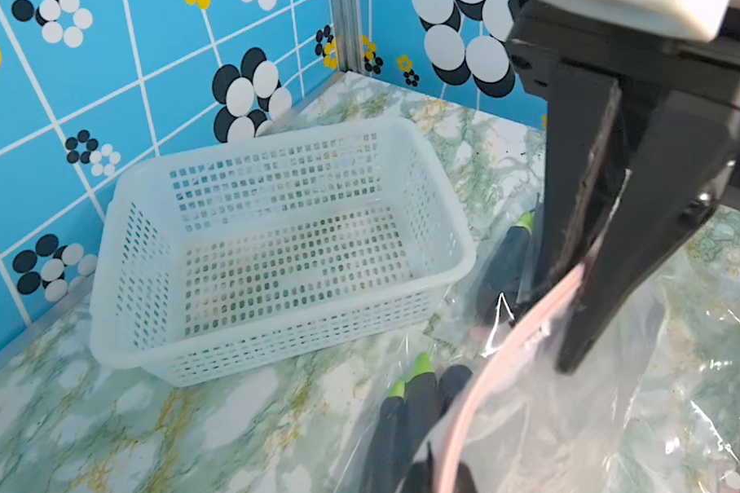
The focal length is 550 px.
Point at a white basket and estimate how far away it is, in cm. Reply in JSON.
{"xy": [284, 243], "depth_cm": 69.0}
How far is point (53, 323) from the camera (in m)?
0.600
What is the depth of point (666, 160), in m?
0.144
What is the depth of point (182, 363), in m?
0.491
